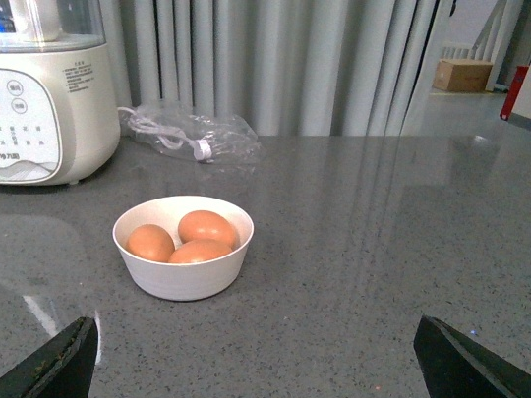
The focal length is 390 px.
| range to the egg @ x=202, y=223 from gripper tips (cm) | 25.6 |
| the bowl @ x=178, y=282 offset from fingertips along pointing direction (cm) | 16.5 |
